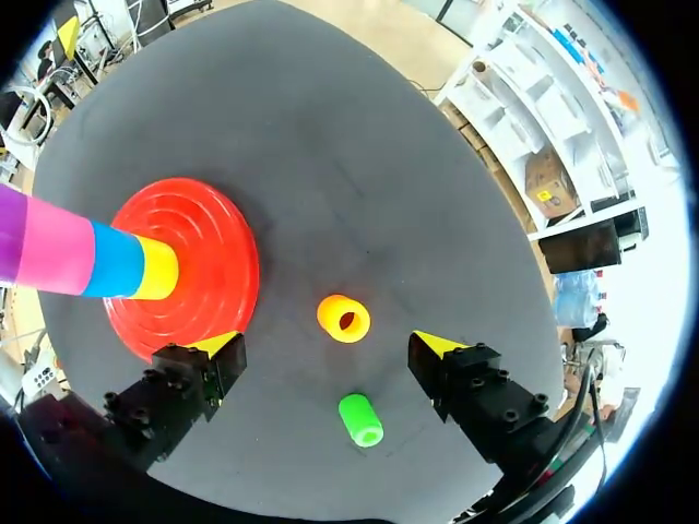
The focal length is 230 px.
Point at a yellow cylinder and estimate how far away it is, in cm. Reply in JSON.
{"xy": [343, 317], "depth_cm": 15.3}
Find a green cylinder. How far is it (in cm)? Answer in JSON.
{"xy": [363, 425], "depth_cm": 13.5}
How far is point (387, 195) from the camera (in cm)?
21.4
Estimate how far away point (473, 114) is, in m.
1.000
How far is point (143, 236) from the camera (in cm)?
15.0
